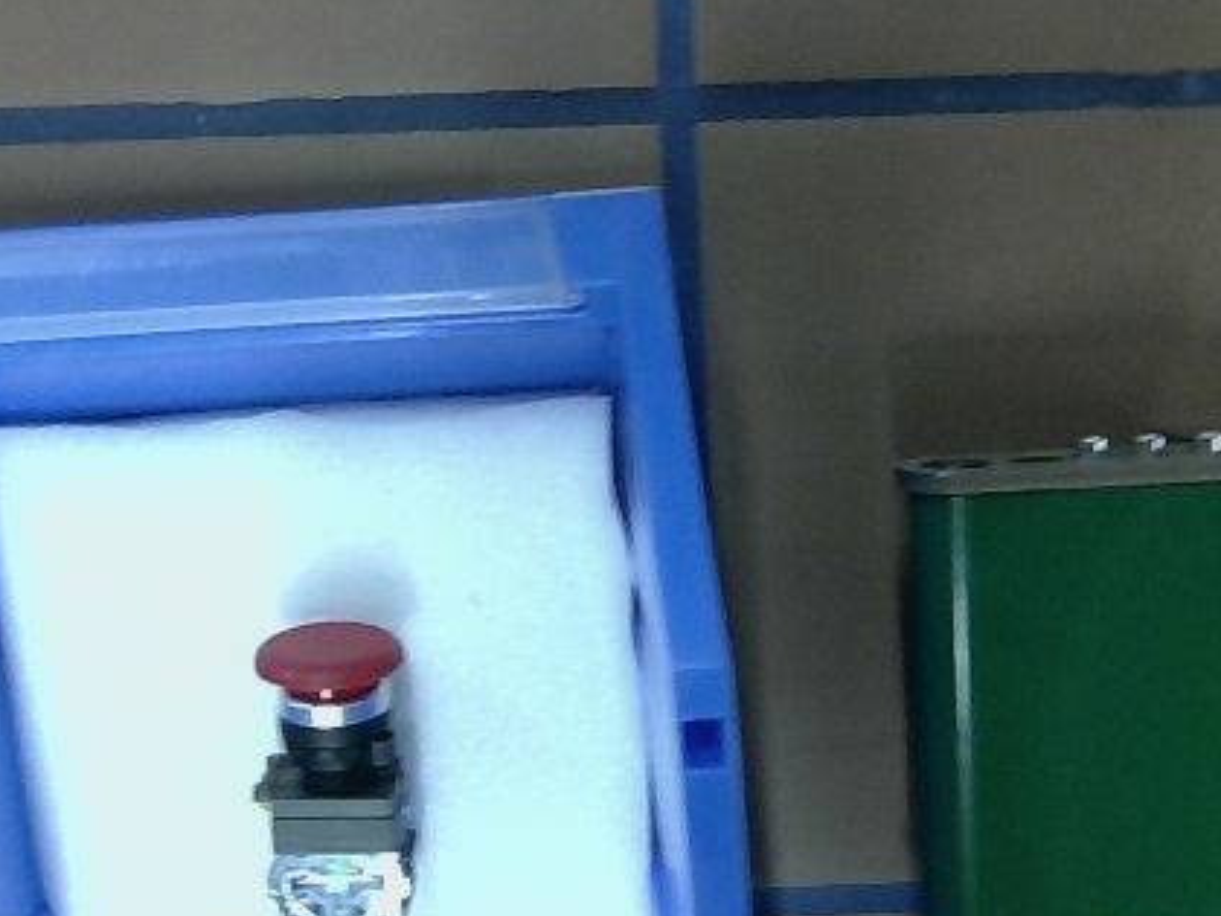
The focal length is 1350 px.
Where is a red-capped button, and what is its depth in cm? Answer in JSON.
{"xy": [329, 661], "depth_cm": 34.7}
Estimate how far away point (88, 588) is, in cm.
36.3
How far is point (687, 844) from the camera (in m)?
0.28
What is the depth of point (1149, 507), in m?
0.33
